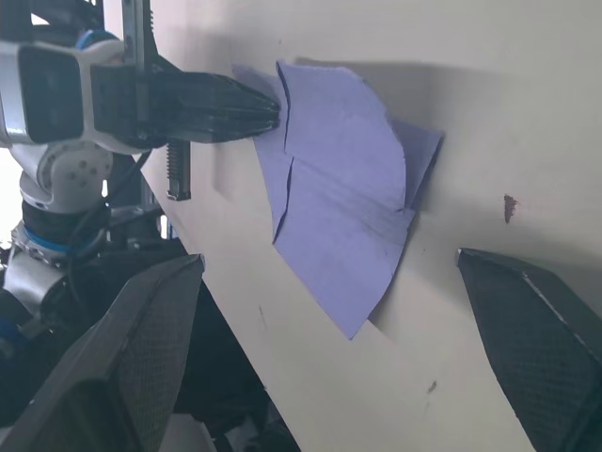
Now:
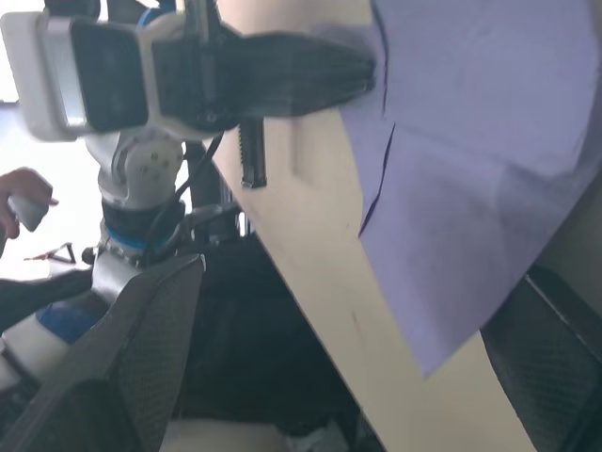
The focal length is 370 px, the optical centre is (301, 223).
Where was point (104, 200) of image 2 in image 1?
[25, 202]
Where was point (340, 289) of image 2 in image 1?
[248, 291]
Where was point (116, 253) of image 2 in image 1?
[34, 255]
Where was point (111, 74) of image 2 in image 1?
[46, 97]
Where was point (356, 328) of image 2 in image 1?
[261, 324]
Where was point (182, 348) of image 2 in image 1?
on the gripper
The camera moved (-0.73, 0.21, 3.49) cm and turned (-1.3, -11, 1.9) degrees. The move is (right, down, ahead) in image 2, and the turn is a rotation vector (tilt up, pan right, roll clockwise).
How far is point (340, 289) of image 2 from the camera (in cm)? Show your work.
Same point in image 1: (248, 291)
Lens distortion: small
Corrected for the turn = (248, 291) rotated by (1.3, 11, -1.9) degrees = (322, 282)
Parallax in x = 322 − 340 = -18 px
Pixels from centre = 322 − 301 = 21 px
Depth = (focal length × move right − pixels from centre × move ahead) / parallax = (370 × (-0.73) − 21 × 3.49) / (-18) = (-270.1 − 73.29) / (-18) = -343.39 / (-18) = 19.1 cm
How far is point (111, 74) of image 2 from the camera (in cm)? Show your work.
Same point in image 1: (46, 97)
Lens distortion: small
Corrected for the turn = (46, 97) rotated by (1.3, 11, -1.9) degrees = (135, 108)
Parallax in y = 108 − 74 = 34 px
Pixels from centre = 108 − 223 = -115 px
Depth = (focal length × move down − pixels from centre × move ahead) / parallax = (370 × 0.21 − (-115) × 3.49) / 34 = (77.7 − (-401.35)) / 34 = 479.05 / 34 = 14.1 cm
